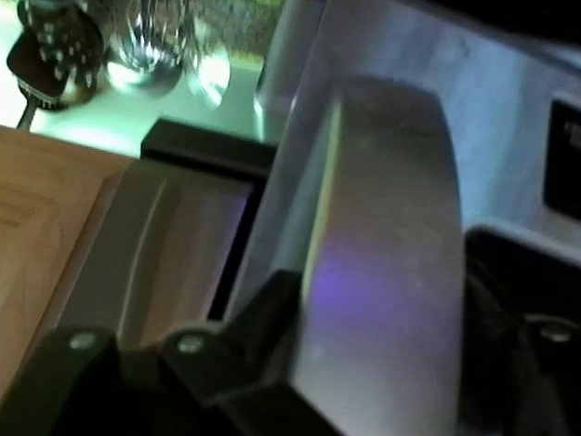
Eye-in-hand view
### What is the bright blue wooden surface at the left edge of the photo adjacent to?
The wooden surface is light brown, not blue; it adjoins a metallic panel.

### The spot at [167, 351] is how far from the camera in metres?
Roughly 0.117m

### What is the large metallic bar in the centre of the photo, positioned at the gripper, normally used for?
It appears to be a handle, which is normally used for pulling something open.

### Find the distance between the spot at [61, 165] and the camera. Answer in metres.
Roughly 0.475m

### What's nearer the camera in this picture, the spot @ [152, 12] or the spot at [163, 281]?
The spot at [163, 281]

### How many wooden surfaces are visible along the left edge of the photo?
There is one wooden surface visible along the left edge.

